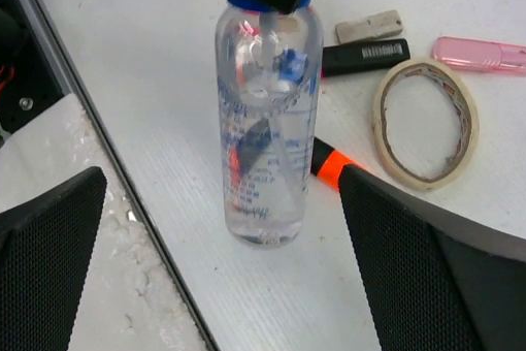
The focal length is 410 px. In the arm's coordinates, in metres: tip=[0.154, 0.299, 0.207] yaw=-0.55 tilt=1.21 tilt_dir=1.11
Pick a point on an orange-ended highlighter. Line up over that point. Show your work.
Orange-ended highlighter: at (328, 161)
Spot straight below the gripper: (284, 213)
Offset right in the picture ≈ 0.038 m
Offset up in the picture ≈ 0.038 m
Picture right, in the arm's axes = (cos(yaw), sin(yaw)) = (cos(-0.55), sin(-0.55)) = (0.853, -0.523)
Picture up, in the arm's axes = (-sin(yaw), cos(yaw)) = (0.523, 0.853)
Move = offset right × picture right + offset up × picture up = 0.038 × (0.853, -0.523) + 0.038 × (0.523, 0.853) = (0.052, 0.013) m
New position = tip + move = (0.154, 0.299) + (0.052, 0.013) = (0.206, 0.312) m
Length of the move = √(0.052² + 0.013²) = 0.054 m
Lined up before the move (within 0.02 m)? 0.054 ≥ 0.02, so no
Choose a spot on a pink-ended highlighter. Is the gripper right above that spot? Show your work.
Pink-ended highlighter: at (463, 54)
Spot straight below the gripper: (284, 213)
Offset right in the picture ≈ 0.152 m
Offset up in the picture ≈ 0.120 m
Picture right, in the arm's axes = (cos(yaw), sin(yaw)) = (cos(-0.55), sin(-0.55)) = (0.853, -0.523)
Picture up, in the arm's axes = (-sin(yaw), cos(yaw)) = (0.523, 0.853)
Move = offset right × picture right + offset up × picture up = 0.152 × (0.853, -0.523) + 0.120 × (0.523, 0.853) = (0.192, 0.023) m
New position = tip + move = (0.154, 0.299) + (0.192, 0.023) = (0.346, 0.322) m
Length of the move = √(0.192² + 0.023²) = 0.193 m
Lined up (within 0.02 m)? 0.193 ≥ 0.02, so no
